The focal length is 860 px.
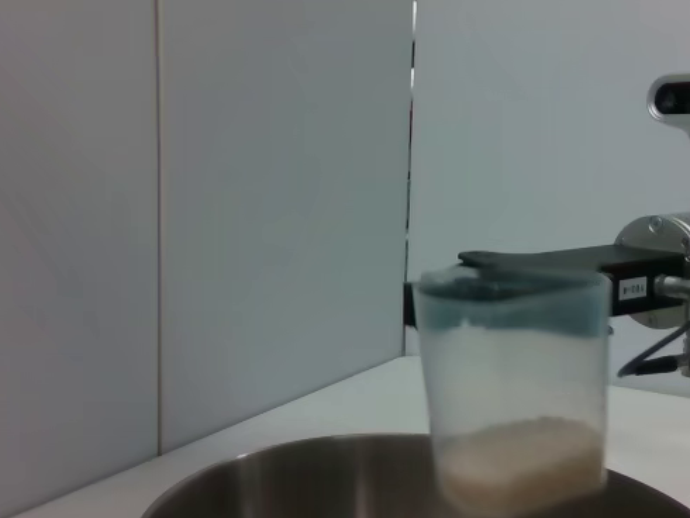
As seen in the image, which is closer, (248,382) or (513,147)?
(248,382)

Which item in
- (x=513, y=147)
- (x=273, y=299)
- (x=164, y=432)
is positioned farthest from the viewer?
(x=513, y=147)

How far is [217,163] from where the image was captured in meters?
0.67

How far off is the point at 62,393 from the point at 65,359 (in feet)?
0.07

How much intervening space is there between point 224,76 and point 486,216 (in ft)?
1.22

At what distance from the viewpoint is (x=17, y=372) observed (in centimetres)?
52.4

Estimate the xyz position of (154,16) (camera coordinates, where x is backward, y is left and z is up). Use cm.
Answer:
(-60.0, 13.2, 16.9)

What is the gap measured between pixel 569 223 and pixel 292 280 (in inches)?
12.13

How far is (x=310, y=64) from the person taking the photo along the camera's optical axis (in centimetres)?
77.5

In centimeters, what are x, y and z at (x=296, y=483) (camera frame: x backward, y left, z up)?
(-39.8, 2.3, -10.4)

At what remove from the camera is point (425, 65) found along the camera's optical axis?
0.95 meters

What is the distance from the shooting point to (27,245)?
523 millimetres

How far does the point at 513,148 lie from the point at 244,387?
0.39m

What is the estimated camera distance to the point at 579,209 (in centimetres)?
88.3

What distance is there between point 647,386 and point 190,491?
63.4cm

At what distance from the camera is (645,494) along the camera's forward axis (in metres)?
0.36

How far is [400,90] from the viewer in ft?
3.05

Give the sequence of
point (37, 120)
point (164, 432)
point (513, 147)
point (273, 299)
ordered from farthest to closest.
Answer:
point (513, 147) → point (273, 299) → point (164, 432) → point (37, 120)

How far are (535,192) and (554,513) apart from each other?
560mm

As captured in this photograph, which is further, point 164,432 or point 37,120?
point 164,432

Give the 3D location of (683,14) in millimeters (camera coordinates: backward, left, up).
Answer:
(-815, -318, 230)

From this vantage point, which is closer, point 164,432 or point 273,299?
point 164,432

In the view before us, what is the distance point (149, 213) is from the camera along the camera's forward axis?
611 mm
